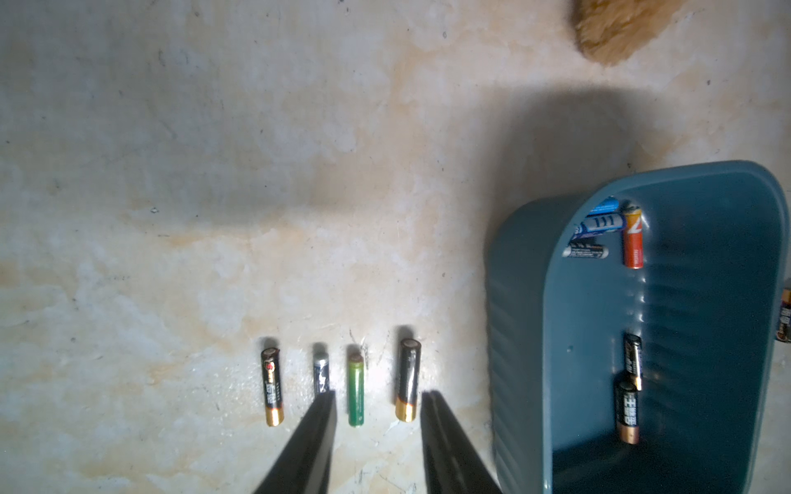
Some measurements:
After going 5 cm forward, am I still short of the black-and-copper battery at pixel x=624, y=392? Reply YES or NO.
Answer: YES.
What lateral offset do the fingertips have to make up to be aligned with the black-and-copper battery at pixel x=624, y=392? Reply in plain English.
Answer: I need to move sideways to line up with the black-and-copper battery at pixel x=624, y=392, and the move is 19.3 cm right.
